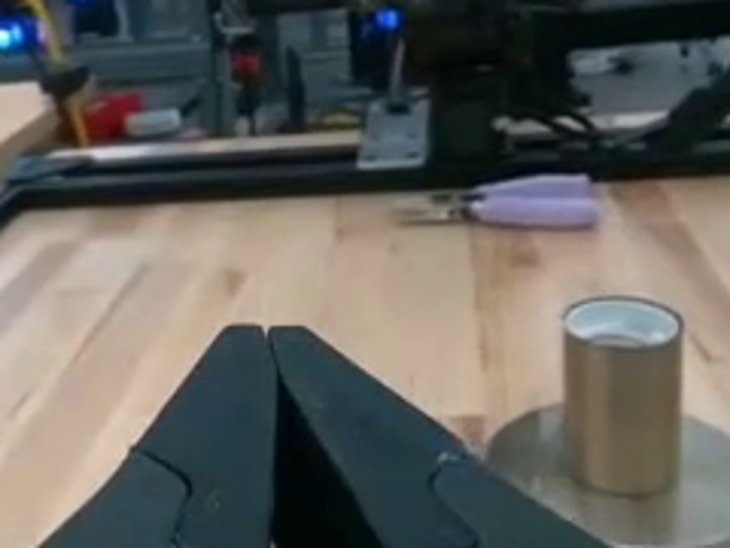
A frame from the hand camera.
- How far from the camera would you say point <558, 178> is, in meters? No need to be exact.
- Looks like 0.71 m.
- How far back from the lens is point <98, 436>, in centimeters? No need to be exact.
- 47 cm.
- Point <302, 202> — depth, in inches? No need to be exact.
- 30 in from the camera.
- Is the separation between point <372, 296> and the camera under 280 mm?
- no
